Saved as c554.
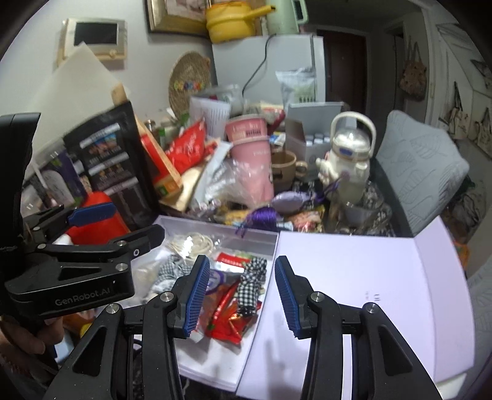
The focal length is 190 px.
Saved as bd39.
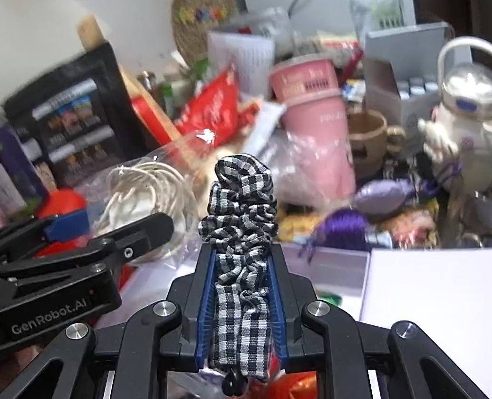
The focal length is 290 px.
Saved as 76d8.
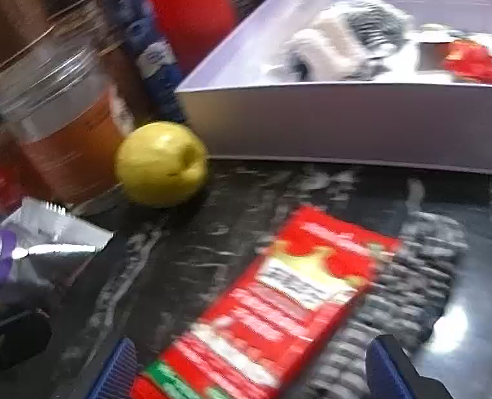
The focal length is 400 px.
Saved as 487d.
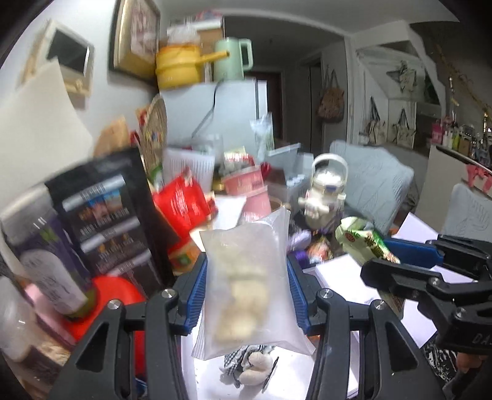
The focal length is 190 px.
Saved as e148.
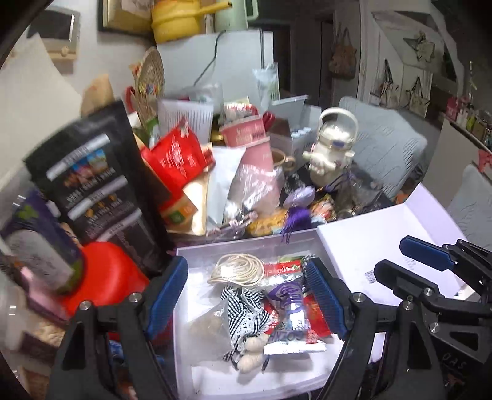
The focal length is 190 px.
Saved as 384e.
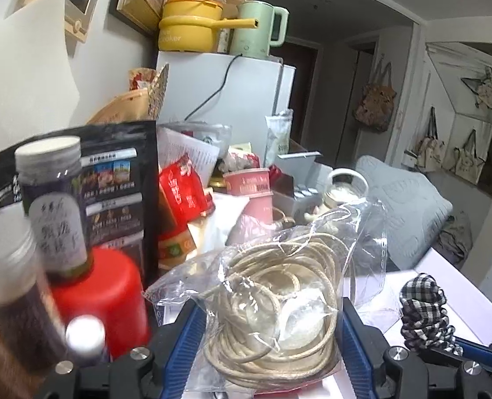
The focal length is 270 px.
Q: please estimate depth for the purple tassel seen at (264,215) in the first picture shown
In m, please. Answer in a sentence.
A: The z-distance from the camera to the purple tassel seen at (264,215) in the first picture shown is 0.286 m.
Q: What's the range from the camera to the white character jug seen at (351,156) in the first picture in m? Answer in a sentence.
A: From where the picture was taken, the white character jug seen at (351,156) in the first picture is about 0.296 m away.
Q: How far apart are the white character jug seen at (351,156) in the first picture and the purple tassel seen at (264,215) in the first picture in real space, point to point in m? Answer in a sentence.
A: As the crow flies, the white character jug seen at (351,156) in the first picture to the purple tassel seen at (264,215) in the first picture is 0.195 m.
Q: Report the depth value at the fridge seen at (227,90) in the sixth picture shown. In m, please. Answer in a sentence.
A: The estimated depth of the fridge seen at (227,90) in the sixth picture shown from the camera is 0.927 m.
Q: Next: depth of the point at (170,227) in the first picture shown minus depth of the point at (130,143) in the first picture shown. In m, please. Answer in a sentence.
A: Behind the point at (130,143) in the first picture shown, at a greater camera distance, sits the point at (170,227) in the first picture shown, by 0.075 m.
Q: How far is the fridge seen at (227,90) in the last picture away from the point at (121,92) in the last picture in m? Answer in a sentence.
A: The distance separating the fridge seen at (227,90) in the last picture and the point at (121,92) in the last picture is roughly 0.377 m.
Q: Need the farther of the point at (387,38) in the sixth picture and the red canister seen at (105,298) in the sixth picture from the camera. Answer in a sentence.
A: For the point at (387,38) in the sixth picture versus the red canister seen at (105,298) in the sixth picture, the deeper object is the point at (387,38) in the sixth picture.
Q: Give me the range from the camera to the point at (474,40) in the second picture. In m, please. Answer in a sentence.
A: Looking through the camera, the point at (474,40) in the second picture is about 0.211 m away.
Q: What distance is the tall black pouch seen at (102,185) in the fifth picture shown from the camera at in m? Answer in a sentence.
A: The tall black pouch seen at (102,185) in the fifth picture shown lies at roughly 0.168 m from the camera.
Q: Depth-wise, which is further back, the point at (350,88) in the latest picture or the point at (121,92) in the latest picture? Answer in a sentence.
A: Between the point at (350,88) in the latest picture and the point at (121,92) in the latest picture, the more distant from the lens is the point at (350,88) in the latest picture.
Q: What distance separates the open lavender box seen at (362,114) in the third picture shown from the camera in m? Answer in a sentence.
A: The open lavender box seen at (362,114) in the third picture shown lies at roughly 0.212 m from the camera.
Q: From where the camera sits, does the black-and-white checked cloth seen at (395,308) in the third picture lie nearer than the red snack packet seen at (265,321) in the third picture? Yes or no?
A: yes
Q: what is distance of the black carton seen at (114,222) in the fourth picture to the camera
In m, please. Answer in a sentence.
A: Seen from the camera, the black carton seen at (114,222) in the fourth picture lies at a depth of 0.188 m.
